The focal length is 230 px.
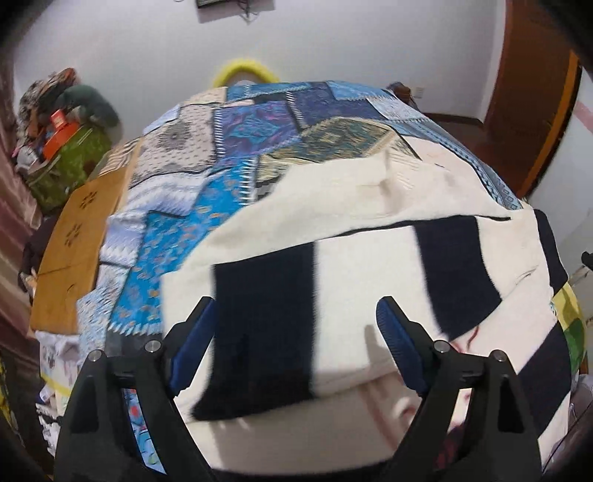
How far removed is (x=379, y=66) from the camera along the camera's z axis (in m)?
1.134

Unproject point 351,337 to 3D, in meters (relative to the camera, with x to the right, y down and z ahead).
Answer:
(0.039, 0.070, 0.150)

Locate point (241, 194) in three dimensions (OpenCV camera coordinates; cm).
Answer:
(-7.4, -6.0, 29.3)

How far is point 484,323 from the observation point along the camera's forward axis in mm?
147

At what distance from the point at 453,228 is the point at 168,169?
0.528 metres

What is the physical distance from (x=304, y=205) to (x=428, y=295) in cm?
14.8

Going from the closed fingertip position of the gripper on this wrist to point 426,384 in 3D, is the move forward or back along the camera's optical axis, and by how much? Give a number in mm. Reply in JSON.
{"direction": "back", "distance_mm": 74}

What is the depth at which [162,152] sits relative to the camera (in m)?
0.455

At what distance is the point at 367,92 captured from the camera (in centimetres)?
53.9

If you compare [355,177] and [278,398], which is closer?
[278,398]

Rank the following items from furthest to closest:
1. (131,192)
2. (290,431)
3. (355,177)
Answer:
(131,192) > (355,177) > (290,431)

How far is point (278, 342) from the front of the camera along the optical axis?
0.159 m

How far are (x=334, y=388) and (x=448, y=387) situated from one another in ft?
0.313

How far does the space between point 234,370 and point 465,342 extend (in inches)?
7.43

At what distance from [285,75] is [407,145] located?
1202mm

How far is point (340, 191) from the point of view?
235 millimetres

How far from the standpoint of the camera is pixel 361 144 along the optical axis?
0.304 meters

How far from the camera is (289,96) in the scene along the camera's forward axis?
544 millimetres

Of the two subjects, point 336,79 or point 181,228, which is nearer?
point 181,228

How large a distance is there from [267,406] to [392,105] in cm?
66.7

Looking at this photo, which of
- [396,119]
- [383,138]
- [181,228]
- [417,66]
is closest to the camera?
[181,228]

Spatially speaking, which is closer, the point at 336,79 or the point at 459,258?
the point at 459,258

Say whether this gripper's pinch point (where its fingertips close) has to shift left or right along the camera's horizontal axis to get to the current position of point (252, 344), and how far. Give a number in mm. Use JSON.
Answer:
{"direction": "left", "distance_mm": 35}

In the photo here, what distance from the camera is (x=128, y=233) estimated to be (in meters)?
0.332

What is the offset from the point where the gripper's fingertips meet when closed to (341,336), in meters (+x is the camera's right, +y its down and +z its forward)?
(0.032, 0.035, 0.021)

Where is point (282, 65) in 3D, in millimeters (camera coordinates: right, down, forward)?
(-93, -1034, 1070)

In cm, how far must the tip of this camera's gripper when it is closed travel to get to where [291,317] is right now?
4.8
